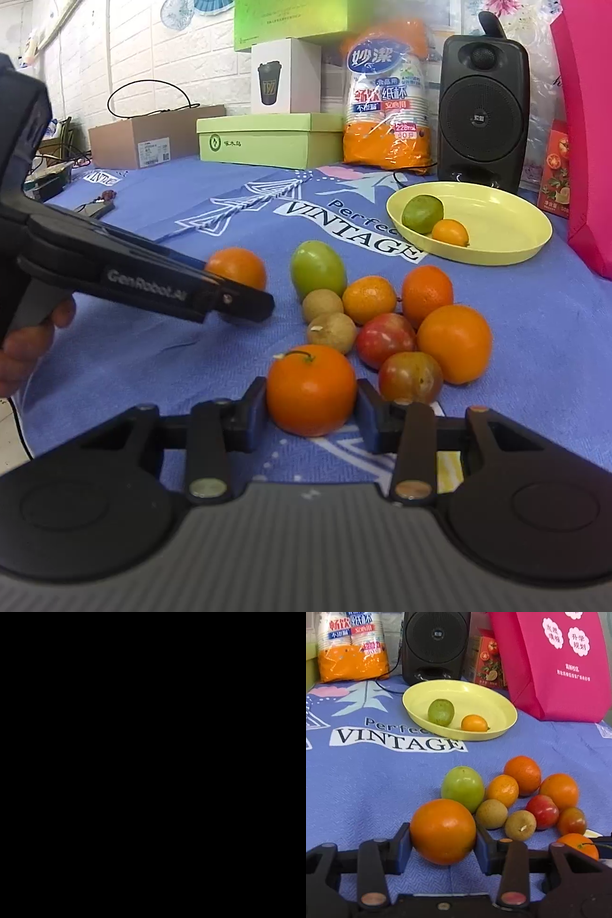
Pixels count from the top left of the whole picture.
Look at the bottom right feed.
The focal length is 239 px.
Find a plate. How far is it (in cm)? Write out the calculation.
Pixel: (501, 713)
Edge pixels: (402, 698), (514, 722)
Size in the image = sqrt((514 - 402)**2 + (722 - 698)**2) = 115 px
True size ~ 17.6 cm
Distance from the camera = focal length * true size / size in the image = 239 * 17.6 / 115 = 36.6 cm
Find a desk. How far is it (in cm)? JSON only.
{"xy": [337, 784], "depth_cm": 20.9}
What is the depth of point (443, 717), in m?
0.314
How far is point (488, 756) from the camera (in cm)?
29.1
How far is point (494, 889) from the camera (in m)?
0.149
